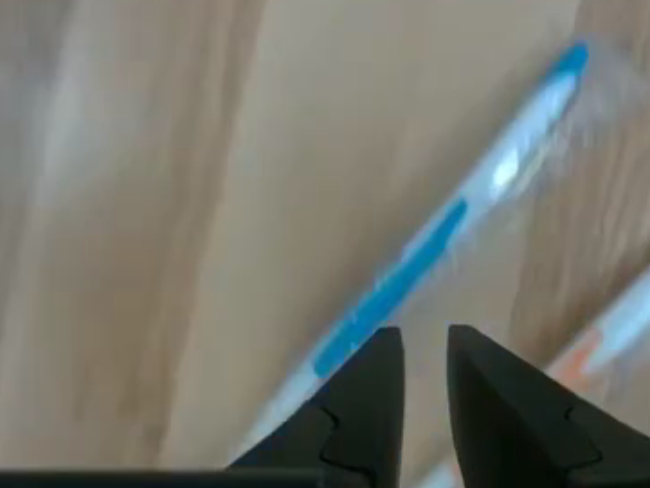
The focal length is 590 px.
Distance between pixel (483, 283) and pixel (325, 80) please
A) 7.2 centimeters B) 13.6 centimeters C) 25.7 centimeters
Answer: A)
Depth of pixel (483, 283) from the viewer?
A) 16.6 centimeters B) 42.1 centimeters C) 10.4 centimeters D) 26.5 centimeters
Answer: A)
Checking: how far is pixel (125, 161) from my camera right now?
A) 34.2 centimeters B) 22.6 centimeters C) 15.0 centimeters
Answer: C)
Roughly how far is pixel (305, 137) from pixel (125, 161) in the actual scene?
A) 4.5 centimeters B) 1.2 centimeters C) 0.6 centimeters D) 2.3 centimeters
Answer: A)
Looking at this photo, what's the depth of pixel (325, 80)?
A) 8.9 centimeters B) 15.6 centimeters C) 27.3 centimeters
Answer: B)
Estimate the distance from the camera to pixel (346, 54).
A) 15.6 centimeters B) 25.2 centimeters
Answer: A)
